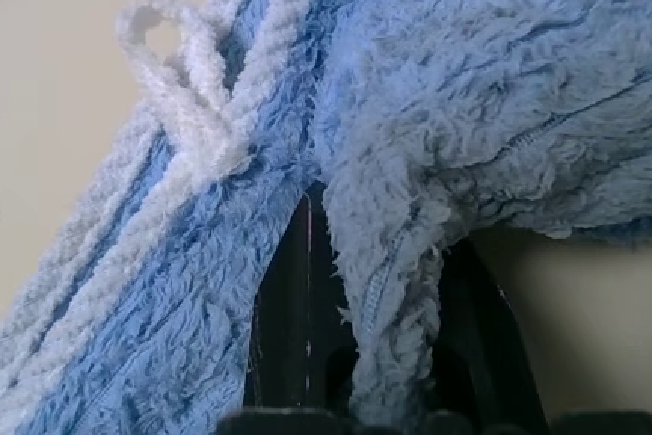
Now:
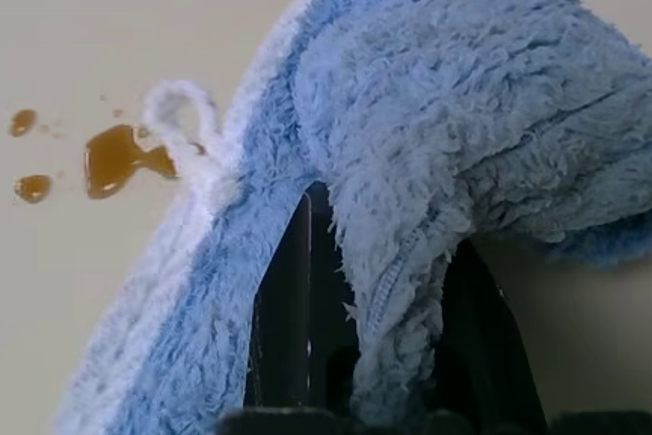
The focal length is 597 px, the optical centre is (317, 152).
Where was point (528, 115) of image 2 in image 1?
moved
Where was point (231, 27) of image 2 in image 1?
out of view
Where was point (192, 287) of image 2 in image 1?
moved
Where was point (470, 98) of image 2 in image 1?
moved
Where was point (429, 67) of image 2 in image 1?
moved
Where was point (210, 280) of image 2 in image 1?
moved
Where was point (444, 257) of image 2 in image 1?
on the gripper
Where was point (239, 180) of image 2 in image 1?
moved
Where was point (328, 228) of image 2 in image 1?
on the gripper
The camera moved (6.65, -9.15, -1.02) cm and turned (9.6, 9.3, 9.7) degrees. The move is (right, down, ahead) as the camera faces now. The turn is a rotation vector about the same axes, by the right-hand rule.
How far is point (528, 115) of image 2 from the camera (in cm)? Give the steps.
In image 1: it moved, so can't triangulate
Estimated depth ≈ 9.7 cm
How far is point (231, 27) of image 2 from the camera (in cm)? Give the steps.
In image 1: out of view, so can't triangulate
Estimated depth ≈ 21.9 cm
